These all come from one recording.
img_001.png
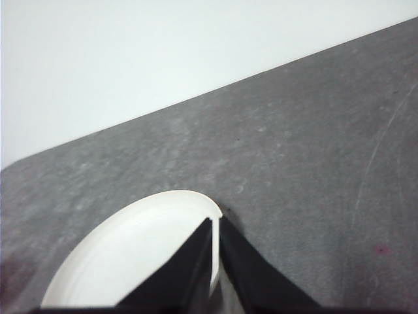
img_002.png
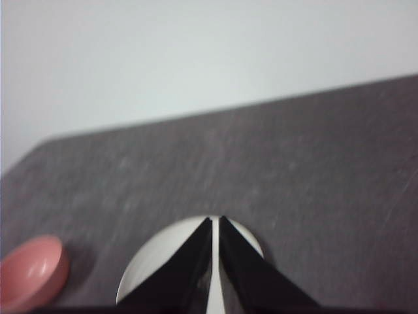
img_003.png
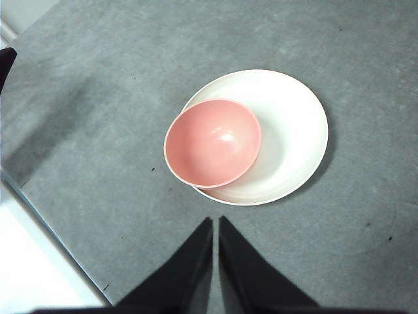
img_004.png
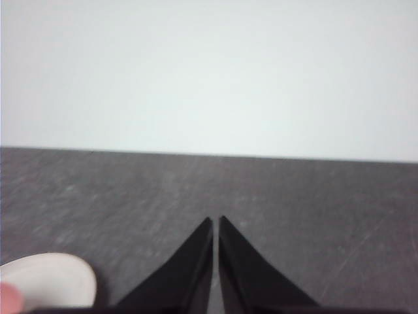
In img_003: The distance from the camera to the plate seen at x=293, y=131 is 39 cm.
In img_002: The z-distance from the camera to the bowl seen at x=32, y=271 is 49 cm.
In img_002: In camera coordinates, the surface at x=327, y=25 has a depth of 64 cm.
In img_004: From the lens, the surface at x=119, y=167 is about 77 cm away.
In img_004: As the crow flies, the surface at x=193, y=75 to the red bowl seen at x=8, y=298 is 56 cm.
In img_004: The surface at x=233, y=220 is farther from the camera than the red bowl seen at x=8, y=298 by 19 cm.
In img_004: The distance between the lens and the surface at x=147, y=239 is 52 cm.
